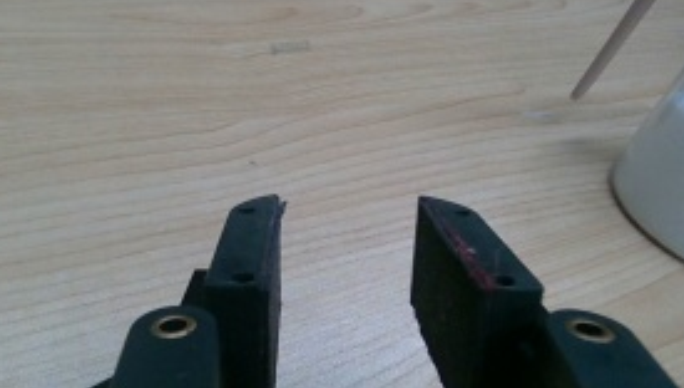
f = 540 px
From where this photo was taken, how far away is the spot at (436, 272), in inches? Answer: I'd estimate 3.6 inches.
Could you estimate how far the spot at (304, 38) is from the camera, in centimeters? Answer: About 28.2 centimeters from the camera.
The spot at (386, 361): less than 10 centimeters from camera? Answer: no
